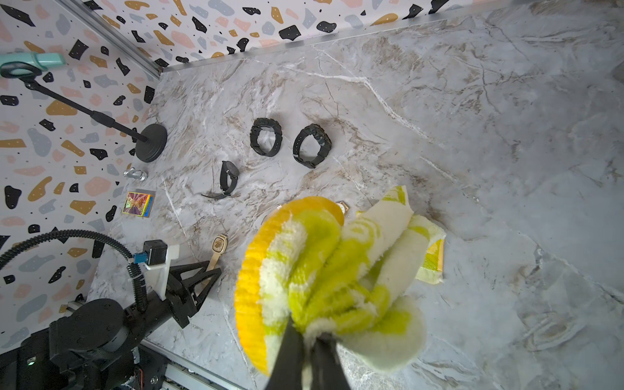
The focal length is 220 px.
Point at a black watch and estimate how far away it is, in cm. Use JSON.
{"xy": [313, 130], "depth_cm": 41.9}
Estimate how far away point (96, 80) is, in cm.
64.5
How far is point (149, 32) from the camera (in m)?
0.65
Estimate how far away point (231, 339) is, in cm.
42.5
